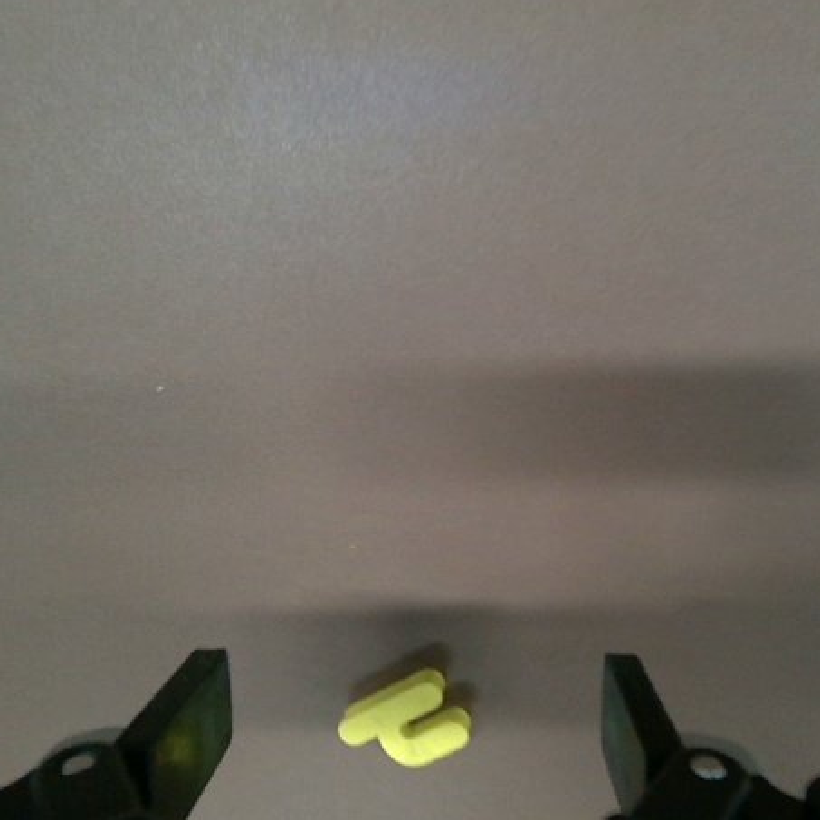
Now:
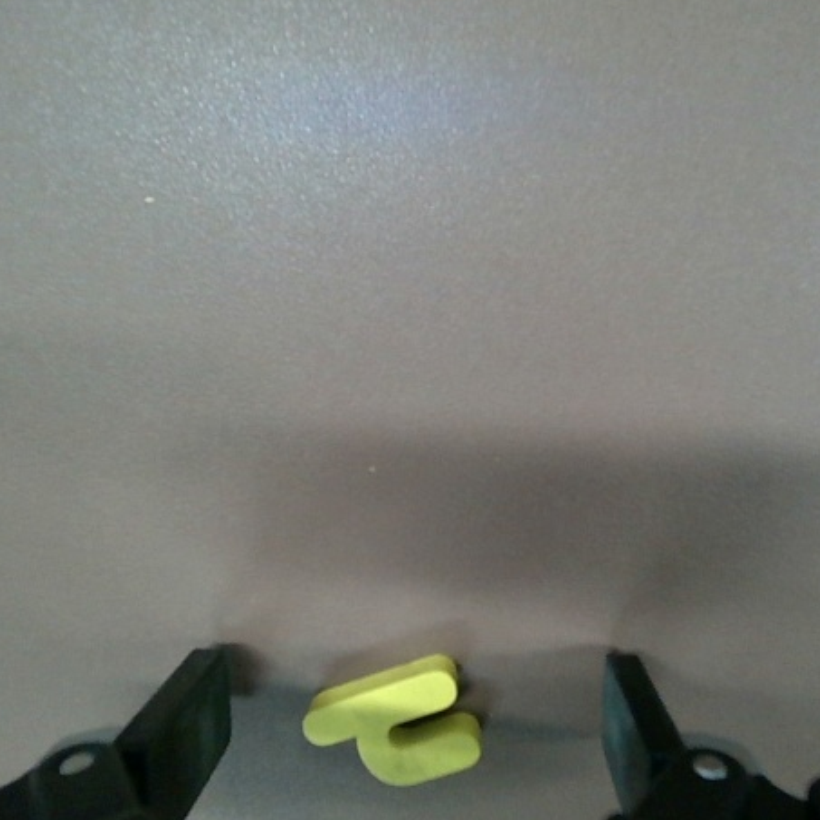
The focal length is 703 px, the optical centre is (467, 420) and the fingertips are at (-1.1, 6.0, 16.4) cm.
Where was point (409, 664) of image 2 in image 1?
[406, 678]
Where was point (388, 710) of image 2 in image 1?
[396, 714]
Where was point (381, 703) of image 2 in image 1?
[390, 710]
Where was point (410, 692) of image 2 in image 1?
[409, 700]
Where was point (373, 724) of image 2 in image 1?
[387, 725]
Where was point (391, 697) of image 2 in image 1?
[397, 705]
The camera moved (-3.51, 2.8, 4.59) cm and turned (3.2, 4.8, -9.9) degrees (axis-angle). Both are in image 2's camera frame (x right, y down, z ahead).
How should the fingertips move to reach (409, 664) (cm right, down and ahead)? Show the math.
In image 1: (406, 678)
Lens distortion: small
Corrected for the turn = (406, 678) rotated by (-3.2, -4.8, 9.9) degrees = (296, 707)
Shift in x = 296 - 409 = -113 px
Pixels from centre = 296 - 467 = -171 px
Depth = (focal length * move right - pixels from centre * move ahead) / shift = (703 * (-3.51) - (-171) * 4.59) / (-113) = (-2467.53 - (-784.89)) / (-113) = -1682.64 / (-113) = 14.9 cm
Right of the camera = (x - centre x) * depth / focal length = (409 - 467) * 14.9 / 703 = -1.2 cm
Down from the camera = (y - centre y) * depth / focal length = (664 - 420) * 14.9 / 703 = 5.2 cm
Offset = (right, down, depth) - fingertips = (-1.2, 5.2, 14.9) - (-1.1, 6.0, 16.4) = (-0.1, -0.8, -1.5) cm
Between the fingers? yes
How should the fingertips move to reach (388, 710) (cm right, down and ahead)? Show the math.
In image 1: (396, 714)
Lens distortion: small
Corrected for the turn = (396, 714) rotated by (-3.2, -4.8, 9.9) degrees = (278, 743)
Shift in x = 278 - 388 = -110 px
Pixels from centre = 278 - 467 = -189 px
Depth = (focal length * move right - pixels from centre * move ahead) / shift = (703 * (-3.51) - (-189) * 4.59) / (-110) = (-2467.53 - (-867.51)) / (-110) = -1600.02 / (-110) = 14.5 cm
Right of the camera = (x - centre x) * depth / focal length = (388 - 467) * 14.5 / 703 = -1.6 cm
Down from the camera = (y - centre y) * depth / focal length = (710 - 420) * 14.5 / 703 = 6.0 cm
Offset = (right, down, depth) - fingertips = (-1.6, 6.0, 14.5) - (-1.1, 6.0, 16.4) = (-0.5, 0.0, -1.9) cm
Between the fingers? yes
